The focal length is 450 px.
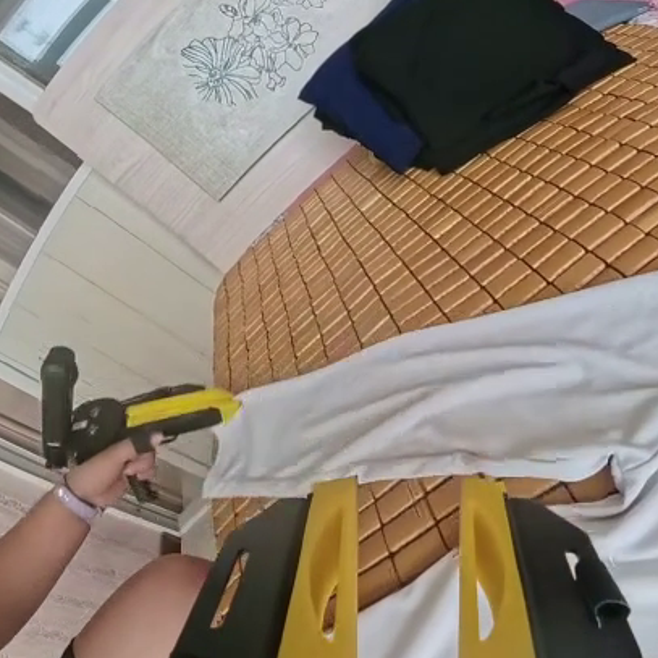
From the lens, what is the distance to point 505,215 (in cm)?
42.4

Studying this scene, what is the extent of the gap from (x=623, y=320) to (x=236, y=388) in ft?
1.531

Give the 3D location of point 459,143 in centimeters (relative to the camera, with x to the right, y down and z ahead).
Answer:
(14.7, -23.2, 53.2)

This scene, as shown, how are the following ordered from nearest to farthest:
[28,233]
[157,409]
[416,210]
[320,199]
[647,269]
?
1. [647,269]
2. [157,409]
3. [416,210]
4. [320,199]
5. [28,233]

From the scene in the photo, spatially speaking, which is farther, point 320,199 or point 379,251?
point 320,199

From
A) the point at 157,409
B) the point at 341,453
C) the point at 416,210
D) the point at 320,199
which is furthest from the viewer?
the point at 320,199

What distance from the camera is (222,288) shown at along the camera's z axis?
923 mm

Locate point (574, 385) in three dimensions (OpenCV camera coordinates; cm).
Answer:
(15.0, 2.8, 25.2)

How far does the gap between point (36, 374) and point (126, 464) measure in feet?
3.350

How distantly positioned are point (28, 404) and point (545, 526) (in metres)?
1.804

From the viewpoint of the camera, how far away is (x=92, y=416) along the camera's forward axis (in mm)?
432

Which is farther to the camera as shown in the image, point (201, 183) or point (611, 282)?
point (201, 183)

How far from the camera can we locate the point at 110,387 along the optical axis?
1.290 meters

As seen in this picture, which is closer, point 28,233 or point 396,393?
point 396,393

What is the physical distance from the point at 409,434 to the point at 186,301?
0.998 m

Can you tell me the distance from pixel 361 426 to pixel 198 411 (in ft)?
0.607

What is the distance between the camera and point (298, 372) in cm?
49.8

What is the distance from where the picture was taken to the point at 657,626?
5.22 inches

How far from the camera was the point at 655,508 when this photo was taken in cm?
16.4

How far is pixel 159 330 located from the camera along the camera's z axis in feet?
4.051

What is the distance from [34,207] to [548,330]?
1.171 metres

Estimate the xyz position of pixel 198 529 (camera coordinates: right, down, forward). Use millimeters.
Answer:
(-492, 685, 1494)

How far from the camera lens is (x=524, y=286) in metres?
0.337
